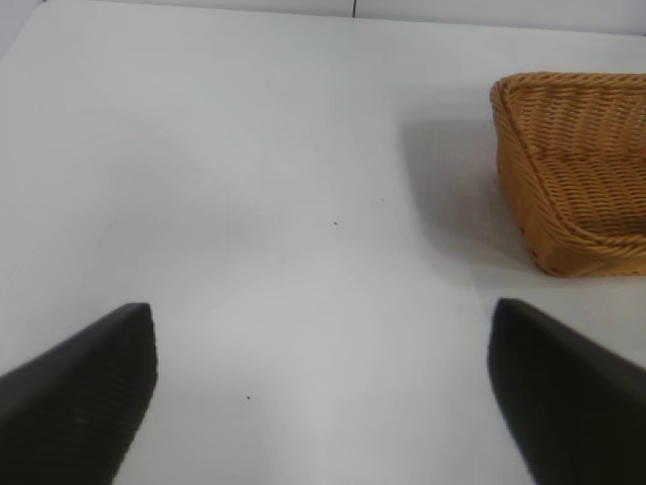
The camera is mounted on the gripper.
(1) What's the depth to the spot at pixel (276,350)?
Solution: 15.0 in
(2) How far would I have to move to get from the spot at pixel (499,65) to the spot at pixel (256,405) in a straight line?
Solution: 18.6 in
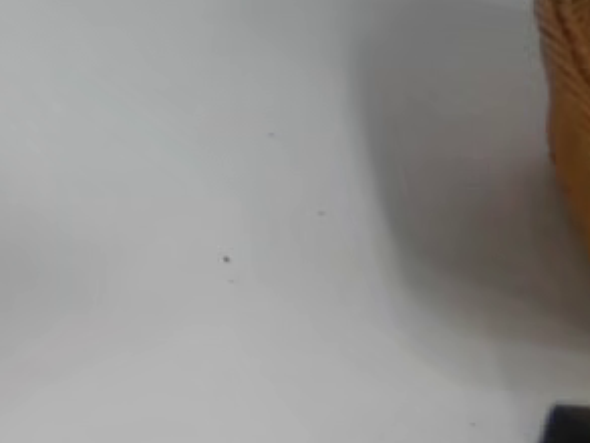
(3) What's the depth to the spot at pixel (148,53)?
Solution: 21.0 in
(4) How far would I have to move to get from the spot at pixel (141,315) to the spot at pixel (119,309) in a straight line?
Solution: 0.4 in
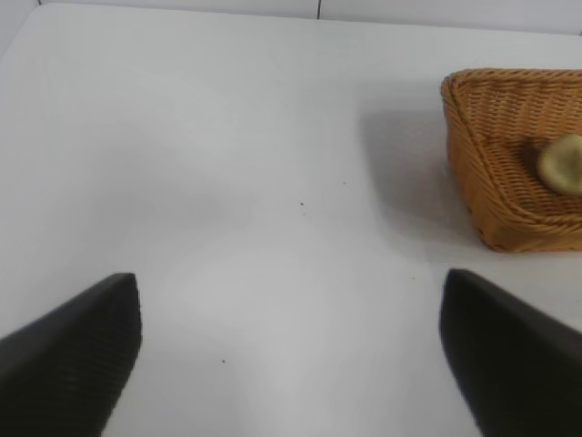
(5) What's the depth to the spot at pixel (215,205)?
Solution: 17.7 in
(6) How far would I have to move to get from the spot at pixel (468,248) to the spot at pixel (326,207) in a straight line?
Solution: 5.4 in
